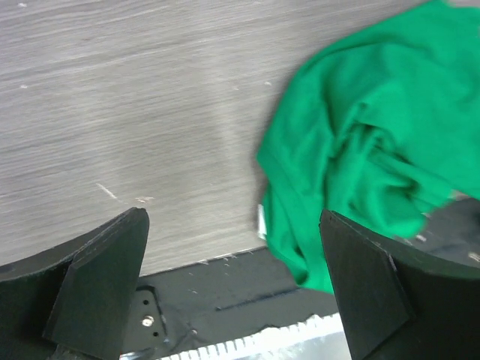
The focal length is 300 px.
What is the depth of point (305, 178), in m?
0.286
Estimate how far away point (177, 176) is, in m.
0.308
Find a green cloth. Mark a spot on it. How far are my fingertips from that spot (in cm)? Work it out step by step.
Where the fingertips would meet: pixel (234, 217), depth ≈ 14.9 cm
Green cloth: pixel (372, 139), depth ≈ 27.0 cm
Ahead = object depth - fingertip depth = 27.0 - 14.9 = 12.1 cm
Right of the fingertips ≈ 12.5 cm
Down from the fingertips ≈ -5.7 cm
Distance = sqrt(ahead^2 + right^2 + down^2) = sqrt(12.1^2 + 12.5^2 + (-5.7)^2) = 18.3 cm
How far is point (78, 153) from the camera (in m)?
0.294
